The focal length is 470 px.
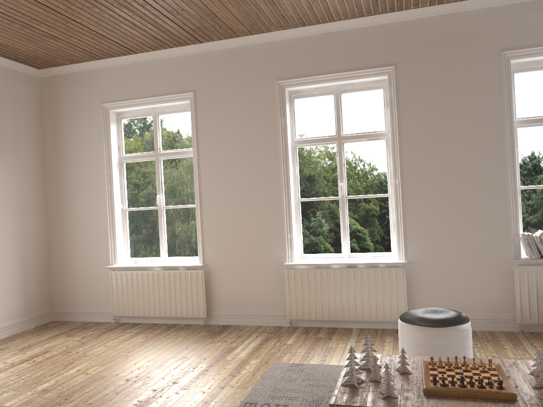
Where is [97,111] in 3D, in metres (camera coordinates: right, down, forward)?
(-2.08, -1.10, 5.61)

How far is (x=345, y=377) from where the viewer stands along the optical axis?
105 inches

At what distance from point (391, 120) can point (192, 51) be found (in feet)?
7.57

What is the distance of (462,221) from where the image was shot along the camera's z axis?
14.7 feet

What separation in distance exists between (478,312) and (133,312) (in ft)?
12.1

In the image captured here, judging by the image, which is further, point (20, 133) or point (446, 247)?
point (20, 133)

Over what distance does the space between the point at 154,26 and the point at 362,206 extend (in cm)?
277

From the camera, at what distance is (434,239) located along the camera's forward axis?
14.9 feet

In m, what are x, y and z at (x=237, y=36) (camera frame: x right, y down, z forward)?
(-0.36, -1.77, 4.99)

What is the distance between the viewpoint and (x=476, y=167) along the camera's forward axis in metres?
4.43

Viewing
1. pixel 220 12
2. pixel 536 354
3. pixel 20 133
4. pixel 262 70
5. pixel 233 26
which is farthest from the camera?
pixel 20 133

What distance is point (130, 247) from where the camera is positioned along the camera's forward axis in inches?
226

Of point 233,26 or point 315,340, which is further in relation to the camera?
point 233,26

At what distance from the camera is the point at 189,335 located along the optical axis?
483 cm

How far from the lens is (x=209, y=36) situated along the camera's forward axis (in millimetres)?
4954

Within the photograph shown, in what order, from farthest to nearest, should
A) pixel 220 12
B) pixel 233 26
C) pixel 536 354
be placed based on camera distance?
1. pixel 233 26
2. pixel 220 12
3. pixel 536 354

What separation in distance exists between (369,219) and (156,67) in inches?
116

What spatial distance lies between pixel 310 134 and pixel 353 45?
3.29 feet

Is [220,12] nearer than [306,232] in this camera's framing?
Yes

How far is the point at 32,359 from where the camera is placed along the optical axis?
4307mm

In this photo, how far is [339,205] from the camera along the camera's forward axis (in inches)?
197

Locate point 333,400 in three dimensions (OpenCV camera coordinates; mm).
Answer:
(311, 991, 2366)

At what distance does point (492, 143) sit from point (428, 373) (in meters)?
2.65
